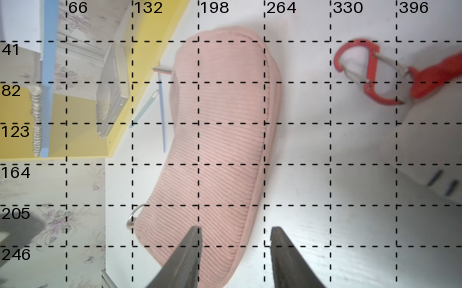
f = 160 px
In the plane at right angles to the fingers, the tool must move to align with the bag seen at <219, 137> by 1.4 cm to the left and 2.2 cm up.
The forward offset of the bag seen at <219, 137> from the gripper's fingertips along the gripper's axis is 8.1 cm.
